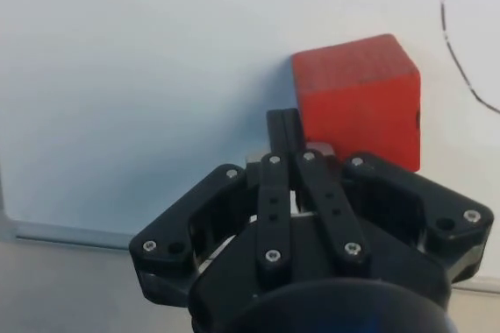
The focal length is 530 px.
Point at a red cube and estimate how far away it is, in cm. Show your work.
Pixel: (357, 92)
Opposite edges: (298, 103), (419, 103)
Size in the image = 419 - 298 = 121 px
True size ≈ 4.8 cm
Depth = focal length * true size / size in the image = 530 * 4.8 / 121 = 21.0 cm
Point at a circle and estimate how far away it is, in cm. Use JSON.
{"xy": [458, 59], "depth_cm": 27.0}
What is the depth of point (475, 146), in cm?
30.0
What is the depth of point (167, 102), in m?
0.288
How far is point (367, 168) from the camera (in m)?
0.186
